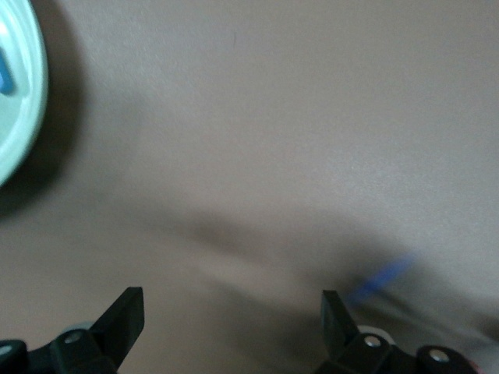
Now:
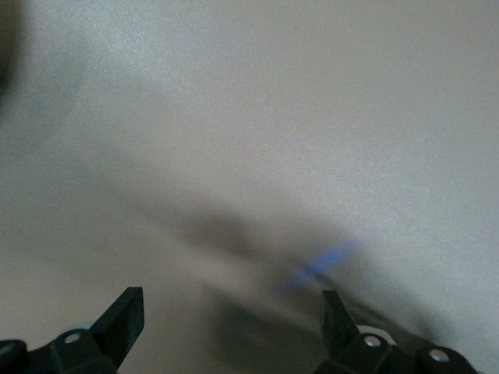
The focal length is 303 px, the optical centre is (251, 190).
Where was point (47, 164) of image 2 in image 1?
[115, 211]
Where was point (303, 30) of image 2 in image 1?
[340, 59]
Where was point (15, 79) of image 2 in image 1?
[81, 137]
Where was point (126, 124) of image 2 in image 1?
[183, 166]
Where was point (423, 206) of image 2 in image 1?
[471, 211]
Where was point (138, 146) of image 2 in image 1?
[196, 184]
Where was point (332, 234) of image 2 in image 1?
[385, 247]
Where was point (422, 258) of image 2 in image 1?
[475, 261]
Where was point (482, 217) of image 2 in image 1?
out of view
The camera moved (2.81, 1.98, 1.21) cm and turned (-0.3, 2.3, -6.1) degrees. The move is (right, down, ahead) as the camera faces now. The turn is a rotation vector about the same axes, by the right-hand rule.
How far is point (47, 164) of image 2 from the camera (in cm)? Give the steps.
Same point in image 1: (115, 211)
Lens distortion: small
With the camera's turn undone = (115, 211) rotated by (0.3, -2.3, 6.1) degrees = (99, 194)
Disparity in x = 99 - 47 = 52 px
Pixels from centre = 99 - 251 = -152 px
Depth = (focal length · move right - pixels from centre · move ahead) / disparity = (303 · 2.81 - (-152) · 1.21) / 52 = (851.43 - (-183.92)) / 52 = 1035.35 / 52 = 19.9 cm
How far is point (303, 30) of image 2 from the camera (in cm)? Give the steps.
Same point in image 1: (340, 59)
Lens distortion: small
With the camera's turn undone = (340, 59) rotated by (0.3, -2.3, 6.1) degrees = (340, 68)
Disparity in y = 68 - 30 = 38 px
Pixels from centre = 68 - 190 = -122 px
Depth = (focal length · move down - pixels from centre · move ahead) / disparity = (303 · 1.98 - (-122) · 1.21) / 38 = (599.94 - (-147.62)) / 38 = 747.56 / 38 = 19.7 cm
